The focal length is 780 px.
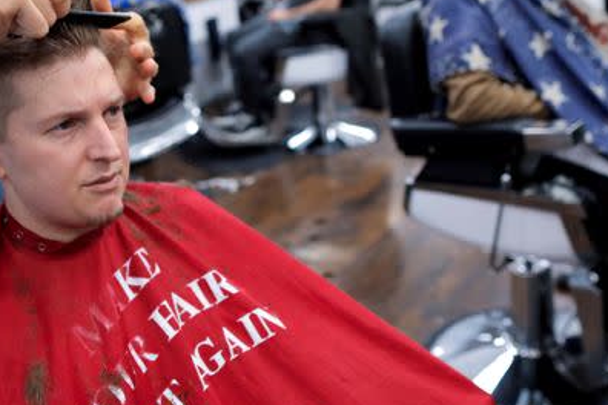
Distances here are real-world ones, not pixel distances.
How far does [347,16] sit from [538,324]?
222cm

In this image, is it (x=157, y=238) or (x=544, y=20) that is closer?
(x=157, y=238)

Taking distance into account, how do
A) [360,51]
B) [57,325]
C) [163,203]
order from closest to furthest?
[57,325]
[163,203]
[360,51]

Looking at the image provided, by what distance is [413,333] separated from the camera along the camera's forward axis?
2.45m

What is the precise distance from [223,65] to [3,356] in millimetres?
4667

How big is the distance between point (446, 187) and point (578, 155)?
12.6 inches

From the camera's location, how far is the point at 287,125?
4.74 meters

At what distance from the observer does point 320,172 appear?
399cm

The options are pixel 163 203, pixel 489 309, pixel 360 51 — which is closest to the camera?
pixel 163 203

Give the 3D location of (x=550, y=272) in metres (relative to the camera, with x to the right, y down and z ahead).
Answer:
(0.64, 0.18, 2.14)

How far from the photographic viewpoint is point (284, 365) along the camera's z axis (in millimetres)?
1073

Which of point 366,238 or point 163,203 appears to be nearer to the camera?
point 163,203

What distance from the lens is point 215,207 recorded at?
130cm

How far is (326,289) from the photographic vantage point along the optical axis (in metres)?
1.19

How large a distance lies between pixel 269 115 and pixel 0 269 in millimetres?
3447

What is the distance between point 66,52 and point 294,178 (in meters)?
2.95

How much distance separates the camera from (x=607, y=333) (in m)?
2.17

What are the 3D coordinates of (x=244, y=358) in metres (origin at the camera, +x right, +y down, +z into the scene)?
(-0.08, 0.21, 1.06)

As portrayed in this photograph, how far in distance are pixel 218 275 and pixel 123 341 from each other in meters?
0.18

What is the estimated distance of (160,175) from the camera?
413 centimetres

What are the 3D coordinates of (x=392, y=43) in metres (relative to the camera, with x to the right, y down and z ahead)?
(0.23, -0.42, 2.07)

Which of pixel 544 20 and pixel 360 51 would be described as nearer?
pixel 544 20

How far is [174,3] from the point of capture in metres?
3.52
